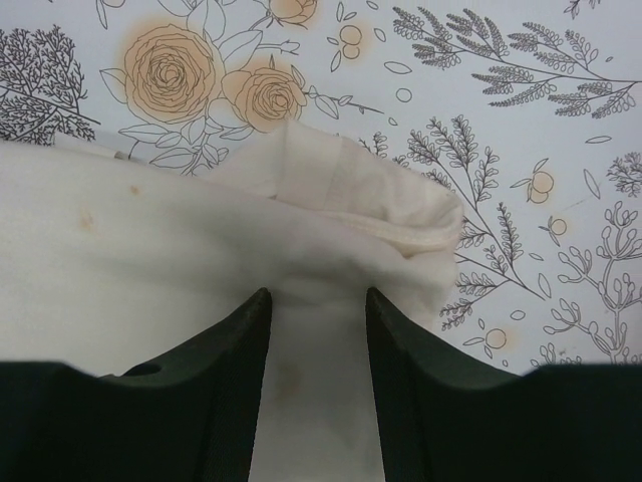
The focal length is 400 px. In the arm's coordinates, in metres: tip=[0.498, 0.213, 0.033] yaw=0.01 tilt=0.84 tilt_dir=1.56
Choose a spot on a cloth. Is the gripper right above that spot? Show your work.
Cloth: pixel (125, 256)
Going straight down, the gripper lands at: (317, 292)
Error right in the picture ≈ -0.073 m
Error up in the picture ≈ 0.014 m
Picture right, in the arm's axes = (cos(yaw), sin(yaw)) = (cos(0.01), sin(0.01)) = (1.000, 0.010)
Picture up, in the arm's axes = (-sin(yaw), cos(yaw)) = (-0.010, 1.000)
Move = error right * picture right + error up * picture up = -0.073 * (1.000, 0.010) + 0.014 * (-0.010, 1.000) = (-0.073, 0.013) m
New position = tip + move = (0.498, 0.213) + (-0.073, 0.013) = (0.425, 0.226) m
Distance to move = sqrt((-0.073)^2 + 0.013^2) = 0.074 m
Lined up (within 0.02 m)? 0.074 >= 0.02, so no
